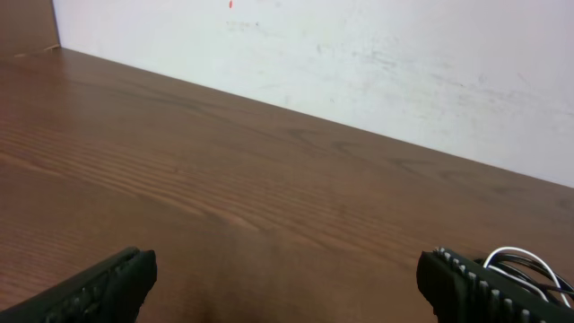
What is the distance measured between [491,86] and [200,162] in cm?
54.1

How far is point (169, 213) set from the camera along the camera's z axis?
1.017 ft

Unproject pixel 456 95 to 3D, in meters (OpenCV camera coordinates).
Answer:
(0.321, -0.128, 0.558)

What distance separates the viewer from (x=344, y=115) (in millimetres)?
606

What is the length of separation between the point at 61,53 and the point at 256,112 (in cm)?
41.7

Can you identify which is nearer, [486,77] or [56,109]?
[56,109]

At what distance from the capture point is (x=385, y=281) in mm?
301

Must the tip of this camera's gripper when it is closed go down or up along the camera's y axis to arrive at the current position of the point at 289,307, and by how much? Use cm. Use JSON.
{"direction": "down", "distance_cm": 9.4}

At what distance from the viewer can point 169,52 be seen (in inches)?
22.89

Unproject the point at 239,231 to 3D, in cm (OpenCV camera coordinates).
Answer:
(-5.3, 7.4, 31.3)

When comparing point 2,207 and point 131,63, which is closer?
point 2,207

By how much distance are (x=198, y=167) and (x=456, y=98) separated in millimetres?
495

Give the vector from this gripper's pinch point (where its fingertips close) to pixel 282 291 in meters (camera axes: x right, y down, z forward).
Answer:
(-0.005, 0.084, 0.171)

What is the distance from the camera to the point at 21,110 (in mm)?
397

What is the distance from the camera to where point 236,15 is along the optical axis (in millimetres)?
531

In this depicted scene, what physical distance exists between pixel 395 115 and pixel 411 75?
0.082 m

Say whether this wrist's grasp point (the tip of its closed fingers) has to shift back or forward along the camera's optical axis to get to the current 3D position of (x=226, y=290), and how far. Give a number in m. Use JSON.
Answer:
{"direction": "forward", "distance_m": 0.159}

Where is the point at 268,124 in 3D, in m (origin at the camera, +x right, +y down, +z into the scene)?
(-0.038, -0.069, 0.537)

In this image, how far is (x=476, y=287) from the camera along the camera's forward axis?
73 mm

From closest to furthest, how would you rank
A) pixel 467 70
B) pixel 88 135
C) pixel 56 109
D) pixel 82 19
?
pixel 88 135, pixel 56 109, pixel 467 70, pixel 82 19

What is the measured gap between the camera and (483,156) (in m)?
0.616

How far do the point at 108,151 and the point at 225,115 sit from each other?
206 millimetres

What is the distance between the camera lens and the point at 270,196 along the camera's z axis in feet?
1.214

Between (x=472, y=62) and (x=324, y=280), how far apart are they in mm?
484

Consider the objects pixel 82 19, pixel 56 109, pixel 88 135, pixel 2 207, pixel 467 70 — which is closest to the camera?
pixel 2 207

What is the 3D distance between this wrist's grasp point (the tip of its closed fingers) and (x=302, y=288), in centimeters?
19.8
